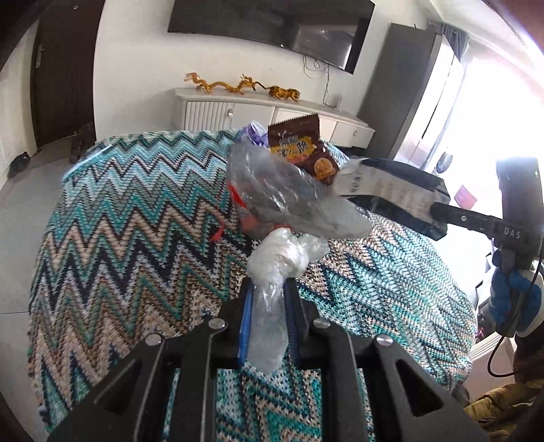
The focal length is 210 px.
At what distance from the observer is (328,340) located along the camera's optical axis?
0.068 m

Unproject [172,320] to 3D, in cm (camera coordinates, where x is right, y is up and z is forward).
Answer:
(-7.5, -7.2, 14.0)

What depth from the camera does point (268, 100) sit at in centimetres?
118.0

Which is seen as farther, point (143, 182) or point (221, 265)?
point (143, 182)

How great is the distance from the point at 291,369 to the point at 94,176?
0.345m

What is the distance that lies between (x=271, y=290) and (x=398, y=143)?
2127mm

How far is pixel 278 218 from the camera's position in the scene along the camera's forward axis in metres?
0.211

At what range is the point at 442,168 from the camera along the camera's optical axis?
8.008 ft

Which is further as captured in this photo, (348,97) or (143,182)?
(348,97)

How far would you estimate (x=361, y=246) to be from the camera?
257 mm

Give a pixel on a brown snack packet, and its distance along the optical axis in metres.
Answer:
(303, 146), 0.255 metres

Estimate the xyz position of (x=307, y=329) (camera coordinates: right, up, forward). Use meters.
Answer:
(0.016, -0.041, 0.077)

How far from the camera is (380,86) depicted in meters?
1.554

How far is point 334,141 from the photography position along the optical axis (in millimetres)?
1676

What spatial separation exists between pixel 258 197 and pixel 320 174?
0.095m

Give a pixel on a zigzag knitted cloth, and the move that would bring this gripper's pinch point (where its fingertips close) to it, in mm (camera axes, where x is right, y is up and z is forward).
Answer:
[136,238], offset (-135, 26, 52)

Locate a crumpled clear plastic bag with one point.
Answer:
(282,255)

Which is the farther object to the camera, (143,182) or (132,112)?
(132,112)

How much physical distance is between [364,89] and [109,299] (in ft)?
8.106

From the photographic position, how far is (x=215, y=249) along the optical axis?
7.96 inches
